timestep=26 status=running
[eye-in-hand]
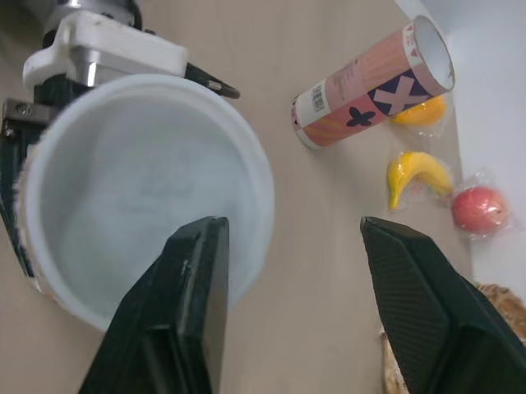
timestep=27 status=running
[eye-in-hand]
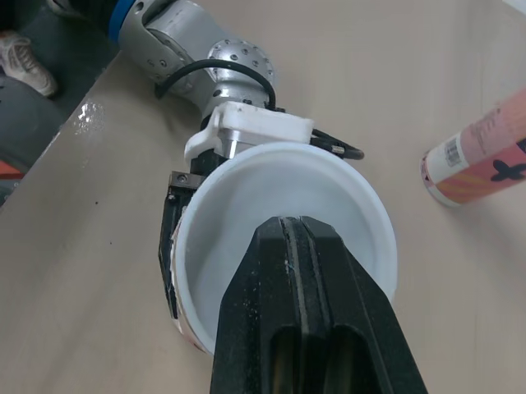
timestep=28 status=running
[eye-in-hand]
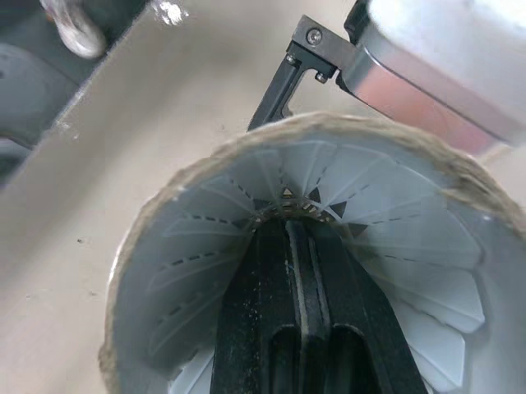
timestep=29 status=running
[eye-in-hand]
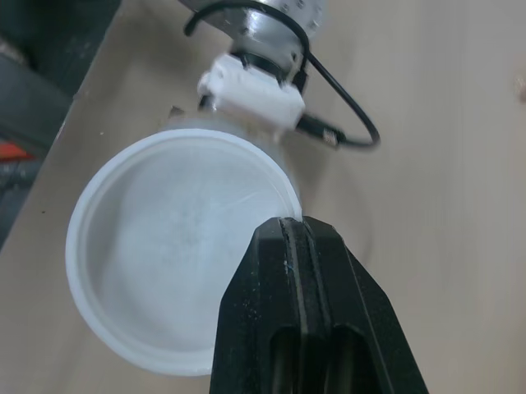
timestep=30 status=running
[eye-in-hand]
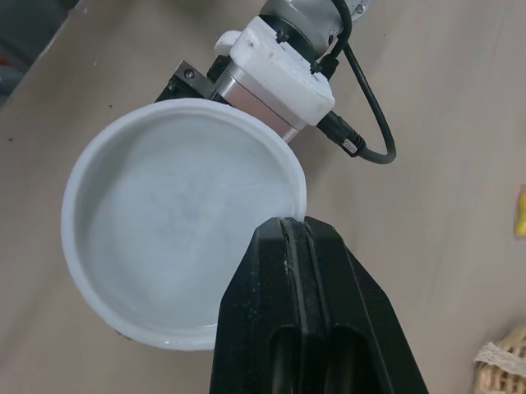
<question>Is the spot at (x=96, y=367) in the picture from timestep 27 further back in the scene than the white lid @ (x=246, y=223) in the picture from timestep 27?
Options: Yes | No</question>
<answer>Yes</answer>
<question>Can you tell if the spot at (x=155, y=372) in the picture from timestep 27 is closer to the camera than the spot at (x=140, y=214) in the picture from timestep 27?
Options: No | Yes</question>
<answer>Yes</answer>
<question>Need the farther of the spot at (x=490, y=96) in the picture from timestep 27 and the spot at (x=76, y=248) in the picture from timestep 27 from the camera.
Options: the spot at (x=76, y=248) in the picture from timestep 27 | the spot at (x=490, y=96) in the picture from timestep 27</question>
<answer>the spot at (x=490, y=96) in the picture from timestep 27</answer>
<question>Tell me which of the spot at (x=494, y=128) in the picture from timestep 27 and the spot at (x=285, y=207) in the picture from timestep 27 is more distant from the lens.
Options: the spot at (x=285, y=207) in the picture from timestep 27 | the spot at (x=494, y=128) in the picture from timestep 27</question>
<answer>the spot at (x=494, y=128) in the picture from timestep 27</answer>
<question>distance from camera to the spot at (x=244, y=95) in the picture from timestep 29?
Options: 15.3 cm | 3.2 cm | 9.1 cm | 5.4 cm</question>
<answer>15.3 cm</answer>
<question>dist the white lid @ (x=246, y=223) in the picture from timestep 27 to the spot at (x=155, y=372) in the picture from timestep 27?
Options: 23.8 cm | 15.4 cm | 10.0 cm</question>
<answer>15.4 cm</answer>
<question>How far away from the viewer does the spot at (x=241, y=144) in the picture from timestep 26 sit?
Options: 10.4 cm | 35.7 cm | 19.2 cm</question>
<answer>10.4 cm</answer>
